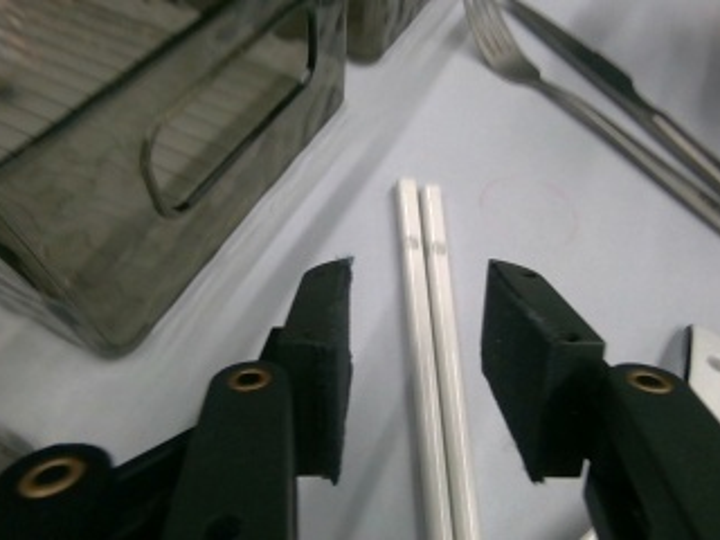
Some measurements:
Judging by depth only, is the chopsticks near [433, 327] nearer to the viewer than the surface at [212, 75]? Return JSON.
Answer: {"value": false}
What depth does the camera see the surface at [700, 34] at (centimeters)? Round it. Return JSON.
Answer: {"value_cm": 28}
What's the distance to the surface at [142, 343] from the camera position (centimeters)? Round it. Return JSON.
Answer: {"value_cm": 15}
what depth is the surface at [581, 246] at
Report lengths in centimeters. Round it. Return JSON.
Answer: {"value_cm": 19}
